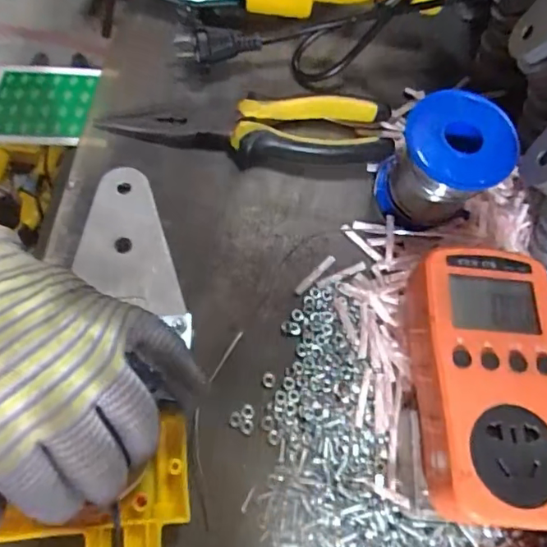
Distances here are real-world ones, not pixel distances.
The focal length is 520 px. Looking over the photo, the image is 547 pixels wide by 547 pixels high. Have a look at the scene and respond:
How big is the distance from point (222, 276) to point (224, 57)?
0.154 m

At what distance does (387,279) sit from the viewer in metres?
0.320

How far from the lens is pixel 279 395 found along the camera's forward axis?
0.957 feet

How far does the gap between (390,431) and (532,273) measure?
0.109 metres

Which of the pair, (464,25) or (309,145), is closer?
(309,145)

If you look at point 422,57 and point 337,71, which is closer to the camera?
point 337,71

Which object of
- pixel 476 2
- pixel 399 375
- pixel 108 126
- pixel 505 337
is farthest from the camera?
pixel 476 2

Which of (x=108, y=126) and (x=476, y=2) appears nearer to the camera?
(x=108, y=126)

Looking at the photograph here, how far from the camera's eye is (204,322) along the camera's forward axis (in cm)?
30.1

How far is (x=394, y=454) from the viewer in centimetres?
27.8

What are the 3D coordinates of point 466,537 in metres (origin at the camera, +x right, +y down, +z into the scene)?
(0.096, 0.130, 0.271)

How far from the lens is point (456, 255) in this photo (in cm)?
26.6

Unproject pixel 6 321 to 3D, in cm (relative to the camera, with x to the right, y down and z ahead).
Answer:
(-10.7, 1.9, 20.7)

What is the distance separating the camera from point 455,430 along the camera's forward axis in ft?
0.772

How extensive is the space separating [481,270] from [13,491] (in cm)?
23.0

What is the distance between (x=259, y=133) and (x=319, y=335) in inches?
5.10

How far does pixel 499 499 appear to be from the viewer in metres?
0.226

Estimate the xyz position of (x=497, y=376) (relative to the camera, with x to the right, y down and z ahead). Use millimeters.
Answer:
(101, 46, 245)

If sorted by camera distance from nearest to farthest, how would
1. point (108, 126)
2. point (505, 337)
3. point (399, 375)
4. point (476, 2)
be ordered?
1. point (505, 337)
2. point (399, 375)
3. point (108, 126)
4. point (476, 2)

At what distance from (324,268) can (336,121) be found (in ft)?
0.351

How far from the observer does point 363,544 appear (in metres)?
0.265

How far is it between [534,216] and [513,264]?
0.269 feet

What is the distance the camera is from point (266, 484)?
276 millimetres
